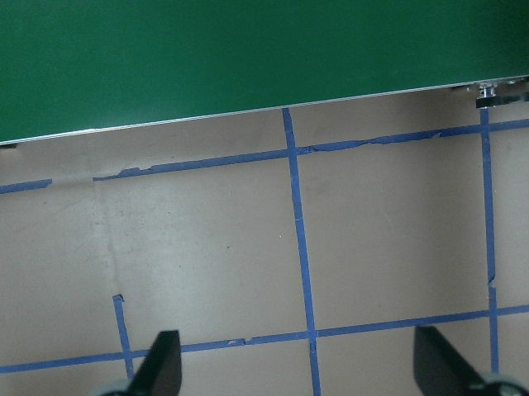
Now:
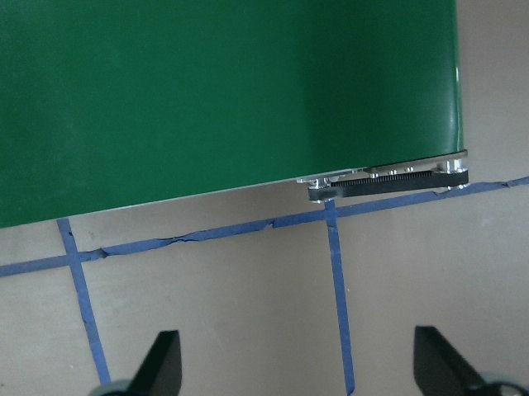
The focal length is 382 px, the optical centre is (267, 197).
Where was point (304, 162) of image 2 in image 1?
[489, 68]
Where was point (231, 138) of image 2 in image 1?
[440, 49]
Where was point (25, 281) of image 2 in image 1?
[256, 167]
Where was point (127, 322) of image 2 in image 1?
[324, 204]
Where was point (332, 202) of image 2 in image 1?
[487, 118]
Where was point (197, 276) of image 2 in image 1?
[379, 171]
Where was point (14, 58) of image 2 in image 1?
out of view
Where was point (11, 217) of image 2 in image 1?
[291, 96]
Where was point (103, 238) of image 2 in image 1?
[315, 137]
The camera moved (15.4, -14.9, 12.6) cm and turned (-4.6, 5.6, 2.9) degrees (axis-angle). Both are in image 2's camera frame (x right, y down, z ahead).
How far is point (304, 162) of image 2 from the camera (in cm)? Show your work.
In image 1: (489, 68)
Lens distortion: small
With the camera's turn undone = (489, 68) rotated by (4.6, -5.6, -2.9) degrees = (440, 30)
Shift in x = 440 - 304 = 136 px
Pixels from centre = 440 - 267 = 173 px
Depth = (focal length · move right - pixels from centre · move ahead) / shift = (382 · 15.4 - 173 · 12.6) / 136 = (5882.8 - 2179.8) / 136 = 3703 / 136 = 27.2 cm
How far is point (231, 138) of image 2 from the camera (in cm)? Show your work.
In image 1: (440, 49)
Lens distortion: small
With the camera's turn undone = (440, 49) rotated by (4.6, -5.6, -2.9) degrees = (394, 11)
Shift in x = 394 - 231 = 163 px
Pixels from centre = 394 - 267 = 127 px
Depth = (focal length · move right - pixels from centre · move ahead) / shift = (382 · 15.4 - 127 · 12.6) / 163 = (5882.8 - 1600.2) / 163 = 4282.6 / 163 = 26.3 cm
